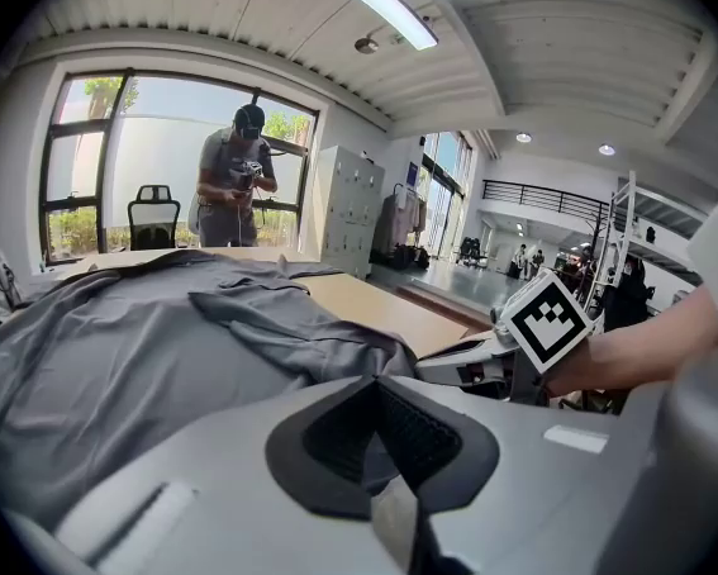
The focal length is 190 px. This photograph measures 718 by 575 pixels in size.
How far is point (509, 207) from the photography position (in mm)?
5368

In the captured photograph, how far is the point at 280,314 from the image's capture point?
0.34 meters

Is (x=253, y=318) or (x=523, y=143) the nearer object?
(x=253, y=318)

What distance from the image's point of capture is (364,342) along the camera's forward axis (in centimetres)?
27.9

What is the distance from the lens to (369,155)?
2736 mm

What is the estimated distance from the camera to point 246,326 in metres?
0.28

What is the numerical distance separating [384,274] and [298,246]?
1.48 m

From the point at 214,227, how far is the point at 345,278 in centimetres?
110.7

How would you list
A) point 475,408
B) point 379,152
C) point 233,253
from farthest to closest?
point 379,152 > point 233,253 > point 475,408

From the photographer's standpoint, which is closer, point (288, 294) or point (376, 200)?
point (288, 294)

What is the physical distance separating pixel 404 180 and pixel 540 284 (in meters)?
4.04

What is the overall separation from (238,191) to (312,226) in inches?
61.79

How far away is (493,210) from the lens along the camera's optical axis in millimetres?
5853

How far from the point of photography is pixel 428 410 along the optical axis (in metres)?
0.07

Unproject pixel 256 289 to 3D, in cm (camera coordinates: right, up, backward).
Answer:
(-24.5, -0.5, -43.0)

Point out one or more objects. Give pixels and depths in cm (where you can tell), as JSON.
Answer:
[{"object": "office chair", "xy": [156, 215]}, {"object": "person", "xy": [233, 177], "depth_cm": 100.8}]

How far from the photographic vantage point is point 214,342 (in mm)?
229

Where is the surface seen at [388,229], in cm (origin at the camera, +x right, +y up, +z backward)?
(50.6, 101.6, -324.3)
